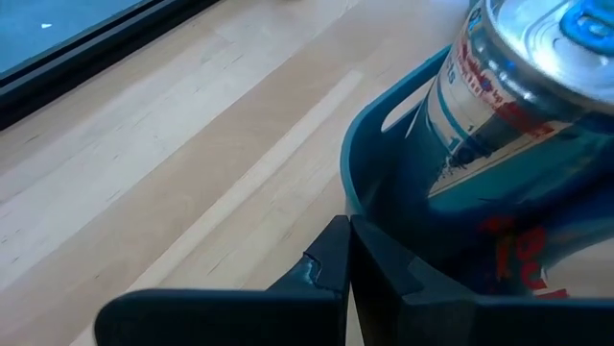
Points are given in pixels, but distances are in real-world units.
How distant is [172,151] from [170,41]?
0.111m

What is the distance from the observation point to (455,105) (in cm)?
8.3

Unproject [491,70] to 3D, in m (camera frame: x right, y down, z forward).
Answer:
(0.041, -0.024, 0.070)

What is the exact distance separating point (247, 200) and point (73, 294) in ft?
0.335

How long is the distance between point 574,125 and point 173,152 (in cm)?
20.4

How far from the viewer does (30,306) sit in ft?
0.516

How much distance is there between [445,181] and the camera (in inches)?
3.88

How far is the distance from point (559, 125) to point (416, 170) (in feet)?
0.159

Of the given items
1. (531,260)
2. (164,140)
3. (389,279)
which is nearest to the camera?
(389,279)

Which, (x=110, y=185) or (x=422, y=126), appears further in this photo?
(x=110, y=185)

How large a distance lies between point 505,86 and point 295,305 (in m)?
0.066

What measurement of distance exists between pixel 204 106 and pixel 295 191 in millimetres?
95

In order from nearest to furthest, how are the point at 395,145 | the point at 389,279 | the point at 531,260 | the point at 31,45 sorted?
the point at 389,279
the point at 531,260
the point at 395,145
the point at 31,45

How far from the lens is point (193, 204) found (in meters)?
0.189

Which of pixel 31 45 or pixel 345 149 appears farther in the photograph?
pixel 31 45

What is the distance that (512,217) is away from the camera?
9.9 cm

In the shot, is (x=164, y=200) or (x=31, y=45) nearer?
(x=164, y=200)

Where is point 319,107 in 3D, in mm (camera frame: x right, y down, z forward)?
(8, -51, 233)

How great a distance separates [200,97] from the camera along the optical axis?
23.0 centimetres

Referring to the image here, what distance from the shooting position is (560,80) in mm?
61

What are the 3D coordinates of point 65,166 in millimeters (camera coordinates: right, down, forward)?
(-155, -6, 195)

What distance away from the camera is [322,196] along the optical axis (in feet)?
0.648

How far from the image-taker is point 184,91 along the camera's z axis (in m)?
0.232
